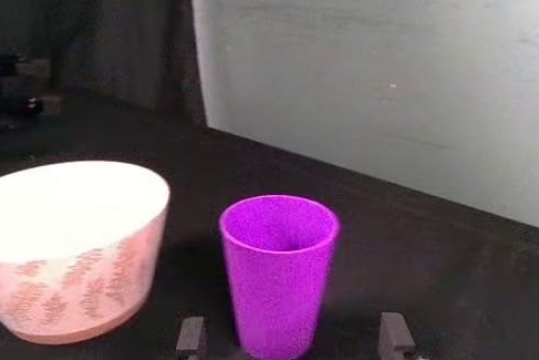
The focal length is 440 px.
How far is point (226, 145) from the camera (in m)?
0.59
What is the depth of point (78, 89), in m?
0.89
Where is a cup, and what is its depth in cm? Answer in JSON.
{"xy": [279, 237], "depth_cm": 28.1}
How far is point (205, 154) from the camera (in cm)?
55.7
